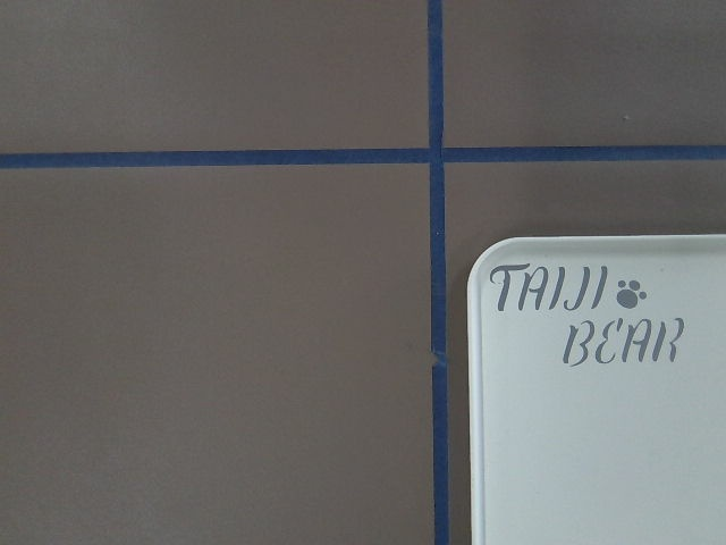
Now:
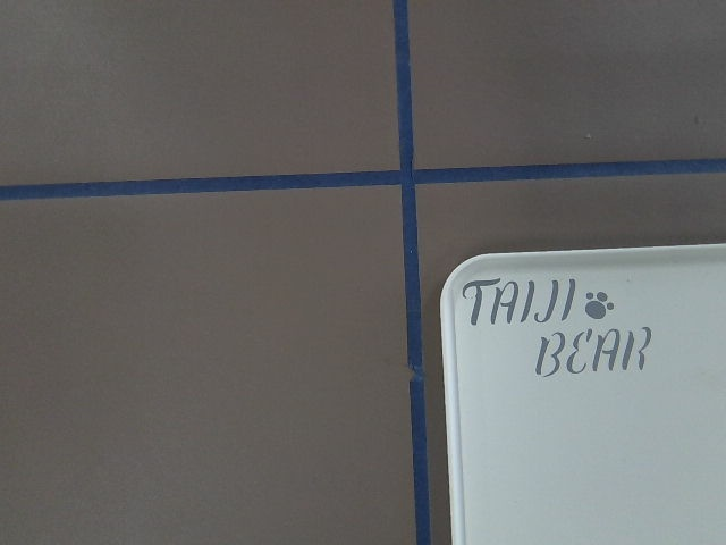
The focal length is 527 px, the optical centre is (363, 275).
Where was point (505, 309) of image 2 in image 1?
[533, 295]
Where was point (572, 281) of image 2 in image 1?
[604, 268]
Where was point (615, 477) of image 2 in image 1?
[641, 471]
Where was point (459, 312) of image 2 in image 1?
[486, 298]
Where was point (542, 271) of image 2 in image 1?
[574, 257]
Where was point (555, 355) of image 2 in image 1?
[583, 345]
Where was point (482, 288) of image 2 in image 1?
[511, 273]
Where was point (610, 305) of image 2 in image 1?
[643, 295]
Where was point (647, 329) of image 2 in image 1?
[680, 320]
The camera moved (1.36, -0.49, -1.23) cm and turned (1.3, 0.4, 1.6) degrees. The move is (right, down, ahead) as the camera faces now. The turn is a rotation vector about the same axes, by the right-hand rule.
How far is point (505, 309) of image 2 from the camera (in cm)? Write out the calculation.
In image 1: (533, 295)
Lens distortion: small
Without the rotation = (533, 295) rotated by (-1.3, -0.4, -1.6) degrees = (530, 302)
Parallax in x = 530 − 505 = 25 px
Pixels from centre = 530 − 363 = 167 px
Depth = (focal length × move right − pixels from centre × move ahead) / parallax = (527 × 1.36 − 167 × (-1.23)) / 25 = (716.72 − (-205.41)) / 25 = 922.13 / 25 = 36.9 cm
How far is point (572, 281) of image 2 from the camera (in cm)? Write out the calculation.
In image 1: (604, 268)
Lens distortion: small
Without the rotation = (604, 268) rotated by (-1.3, -0.4, -1.6) degrees = (599, 273)
Parallax in x = 599 − 572 = 27 px
Pixels from centre = 599 − 363 = 236 px
Depth = (focal length × move right − pixels from centre × move ahead) / parallax = (527 × 1.36 − 236 × (-1.23)) / 27 = (716.72 − (-290.28)) / 27 = 1007 / 27 = 37.3 cm
